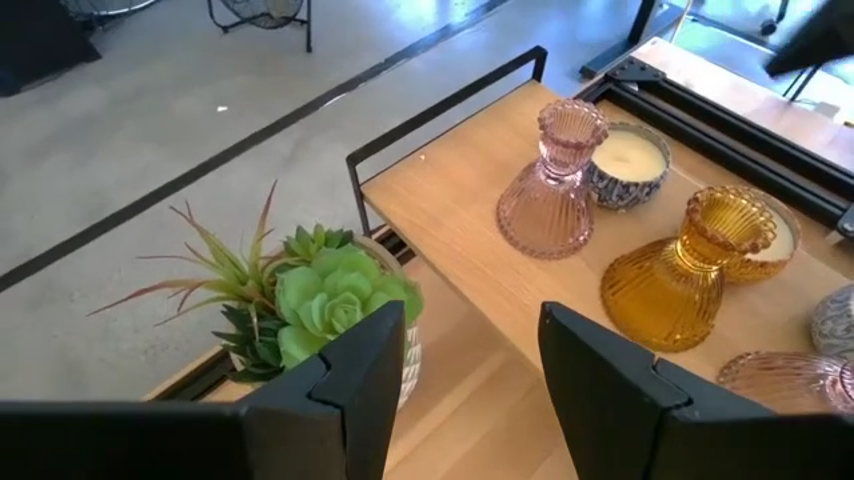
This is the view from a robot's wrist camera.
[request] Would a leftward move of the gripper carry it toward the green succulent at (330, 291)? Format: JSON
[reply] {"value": true}
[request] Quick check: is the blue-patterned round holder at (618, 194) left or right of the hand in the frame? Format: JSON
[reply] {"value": "right"}
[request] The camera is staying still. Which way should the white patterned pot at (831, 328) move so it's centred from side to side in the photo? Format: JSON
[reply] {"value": "left"}
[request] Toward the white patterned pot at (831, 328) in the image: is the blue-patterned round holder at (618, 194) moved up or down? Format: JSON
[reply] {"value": "down"}
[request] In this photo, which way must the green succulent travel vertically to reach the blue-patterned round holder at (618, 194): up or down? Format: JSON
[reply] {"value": "up"}
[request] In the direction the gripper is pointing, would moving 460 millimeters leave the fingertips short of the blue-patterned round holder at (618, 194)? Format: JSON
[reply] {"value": false}
